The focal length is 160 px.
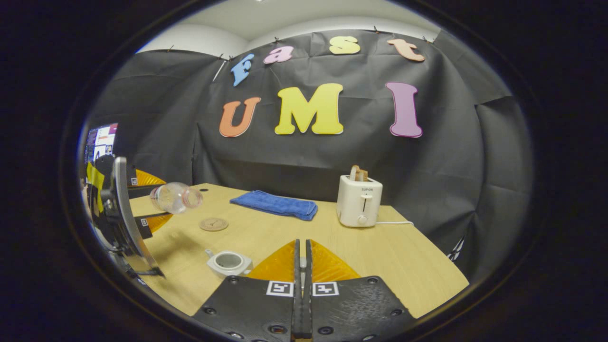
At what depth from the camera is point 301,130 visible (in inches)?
28.45

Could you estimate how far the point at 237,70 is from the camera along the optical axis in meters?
0.885

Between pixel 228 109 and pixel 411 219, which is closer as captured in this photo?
pixel 411 219

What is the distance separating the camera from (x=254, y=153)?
80.4cm

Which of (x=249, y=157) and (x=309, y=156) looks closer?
(x=309, y=156)

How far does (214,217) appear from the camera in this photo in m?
0.434

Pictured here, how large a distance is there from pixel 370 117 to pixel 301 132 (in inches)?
13.35

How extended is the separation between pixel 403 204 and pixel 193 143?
4.822 feet

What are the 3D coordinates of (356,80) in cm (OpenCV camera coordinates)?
(24.9, -53.2, 58.9)

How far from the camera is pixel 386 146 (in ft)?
1.884

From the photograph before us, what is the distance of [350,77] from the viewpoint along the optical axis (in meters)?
0.598

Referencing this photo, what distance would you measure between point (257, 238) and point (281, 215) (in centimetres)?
18.6

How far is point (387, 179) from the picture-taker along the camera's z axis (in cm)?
60.6

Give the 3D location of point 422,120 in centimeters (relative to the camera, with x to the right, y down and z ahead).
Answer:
(50.7, -27.0, 47.5)

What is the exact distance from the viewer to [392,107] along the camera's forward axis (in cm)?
52.4

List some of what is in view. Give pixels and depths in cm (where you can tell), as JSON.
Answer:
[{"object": "bottle", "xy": [173, 197]}, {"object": "round coaster", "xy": [213, 224], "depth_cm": 38.2}, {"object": "wooden table", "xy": [403, 266], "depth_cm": 22.2}, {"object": "folded blue cloth", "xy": [275, 205], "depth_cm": 58.5}, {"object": "lit screen", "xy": [99, 140]}, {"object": "teapot lid", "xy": [302, 262]}]

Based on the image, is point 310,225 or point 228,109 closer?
point 310,225

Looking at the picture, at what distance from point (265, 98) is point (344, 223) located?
865mm
